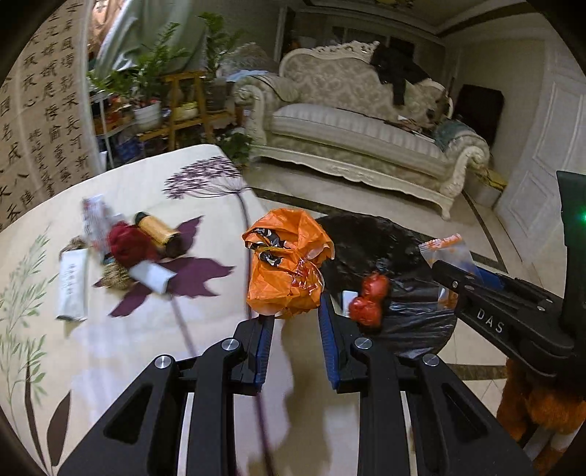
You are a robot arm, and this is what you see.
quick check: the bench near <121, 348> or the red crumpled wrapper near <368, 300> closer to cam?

The bench.

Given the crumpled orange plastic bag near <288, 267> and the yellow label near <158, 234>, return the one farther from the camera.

The yellow label.

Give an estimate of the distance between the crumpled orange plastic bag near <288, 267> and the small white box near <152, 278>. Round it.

Roughly 12 cm.

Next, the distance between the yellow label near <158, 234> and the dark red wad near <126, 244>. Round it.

Roughly 3 cm.

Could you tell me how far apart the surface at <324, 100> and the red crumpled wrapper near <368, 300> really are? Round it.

Roughly 190 cm.

